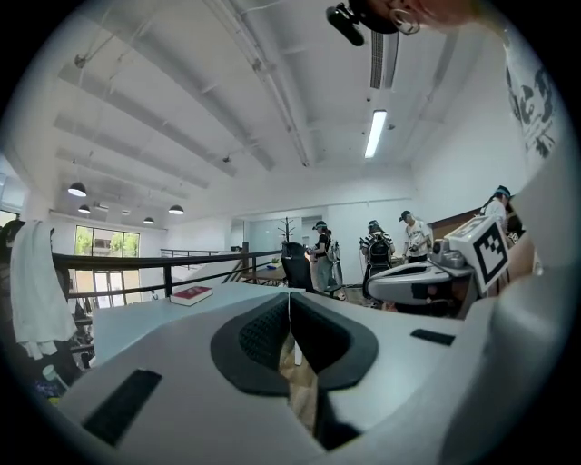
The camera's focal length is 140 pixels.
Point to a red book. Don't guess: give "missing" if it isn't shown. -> (192, 295)
